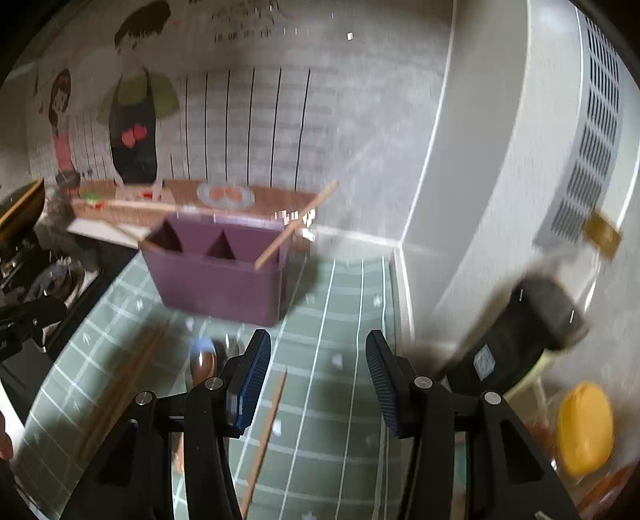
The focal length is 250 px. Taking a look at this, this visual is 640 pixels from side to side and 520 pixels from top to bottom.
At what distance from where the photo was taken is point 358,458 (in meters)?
0.19

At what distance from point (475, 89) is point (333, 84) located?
7.39 inches

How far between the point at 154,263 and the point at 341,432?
0.29 m

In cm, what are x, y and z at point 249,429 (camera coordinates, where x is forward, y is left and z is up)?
(20.8, 7.2, -16.1)

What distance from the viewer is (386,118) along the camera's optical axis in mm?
282

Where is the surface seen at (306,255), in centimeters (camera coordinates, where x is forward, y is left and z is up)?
(43.1, 2.3, 2.9)

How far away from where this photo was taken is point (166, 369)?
0.24 m

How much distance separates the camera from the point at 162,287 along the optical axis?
0.28 m

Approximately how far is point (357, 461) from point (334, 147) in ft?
1.28

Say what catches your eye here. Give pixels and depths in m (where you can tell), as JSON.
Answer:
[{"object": "dark-capped bottle", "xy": [532, 316]}, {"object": "lone wooden stick", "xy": [266, 436], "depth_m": 0.205}]

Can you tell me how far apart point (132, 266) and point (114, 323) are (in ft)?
0.40

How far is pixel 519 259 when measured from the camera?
0.17 metres

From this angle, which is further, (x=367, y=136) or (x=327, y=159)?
(x=327, y=159)

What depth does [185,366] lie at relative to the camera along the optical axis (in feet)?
0.81

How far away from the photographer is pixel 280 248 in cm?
27.6

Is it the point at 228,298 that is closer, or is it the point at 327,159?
the point at 228,298

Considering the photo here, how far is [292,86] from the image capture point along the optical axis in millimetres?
271

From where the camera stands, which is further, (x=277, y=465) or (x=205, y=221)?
(x=205, y=221)
